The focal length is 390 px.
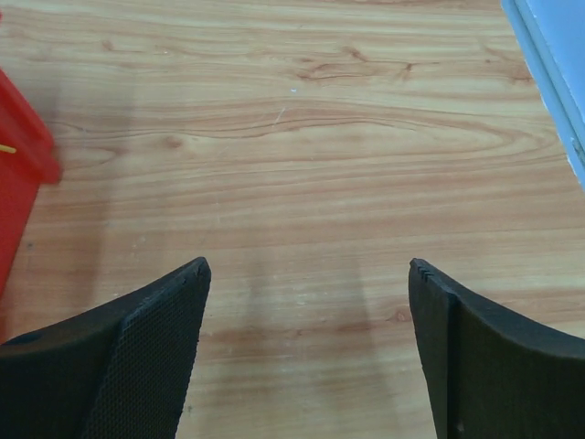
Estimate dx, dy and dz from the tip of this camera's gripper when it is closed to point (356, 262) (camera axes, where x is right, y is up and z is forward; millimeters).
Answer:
(29, -5, 63)

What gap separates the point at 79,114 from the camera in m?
0.234

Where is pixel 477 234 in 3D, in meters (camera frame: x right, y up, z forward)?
(0.111, -0.009, 0.226)

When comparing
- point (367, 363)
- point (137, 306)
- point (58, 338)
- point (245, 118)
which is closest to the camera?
point (58, 338)

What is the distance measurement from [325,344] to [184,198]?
108 millimetres

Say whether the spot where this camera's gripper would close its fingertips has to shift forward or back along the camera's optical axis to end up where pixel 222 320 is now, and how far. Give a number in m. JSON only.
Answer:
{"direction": "forward", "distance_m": 0.045}

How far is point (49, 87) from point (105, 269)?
120 millimetres

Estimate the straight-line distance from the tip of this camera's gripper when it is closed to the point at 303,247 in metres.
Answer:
0.064

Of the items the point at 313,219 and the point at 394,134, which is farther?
the point at 394,134

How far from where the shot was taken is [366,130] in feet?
0.815

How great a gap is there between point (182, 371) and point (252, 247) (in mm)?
95

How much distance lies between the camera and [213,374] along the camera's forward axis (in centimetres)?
18.5

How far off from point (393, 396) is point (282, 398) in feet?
0.175

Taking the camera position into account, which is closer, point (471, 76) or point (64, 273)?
point (64, 273)

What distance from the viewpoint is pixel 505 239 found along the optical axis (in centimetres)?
22.6

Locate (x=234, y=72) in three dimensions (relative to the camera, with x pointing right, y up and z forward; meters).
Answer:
(-0.037, 0.095, 0.256)

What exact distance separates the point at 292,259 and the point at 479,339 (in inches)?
5.37

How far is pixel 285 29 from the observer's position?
276mm

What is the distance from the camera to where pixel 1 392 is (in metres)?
0.057

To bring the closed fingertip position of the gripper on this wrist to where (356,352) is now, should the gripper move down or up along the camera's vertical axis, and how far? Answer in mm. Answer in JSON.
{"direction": "down", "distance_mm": 47}

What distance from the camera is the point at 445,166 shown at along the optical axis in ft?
0.797

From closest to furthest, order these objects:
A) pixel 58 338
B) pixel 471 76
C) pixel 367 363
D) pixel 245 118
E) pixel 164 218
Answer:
pixel 58 338 < pixel 367 363 < pixel 164 218 < pixel 245 118 < pixel 471 76

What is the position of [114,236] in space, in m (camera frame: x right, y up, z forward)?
(-0.090, -0.009, 0.207)

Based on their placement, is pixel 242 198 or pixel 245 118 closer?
pixel 242 198

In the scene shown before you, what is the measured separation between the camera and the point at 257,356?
0.622 ft

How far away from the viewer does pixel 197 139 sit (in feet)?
0.769

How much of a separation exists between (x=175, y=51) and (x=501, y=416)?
26.4 cm
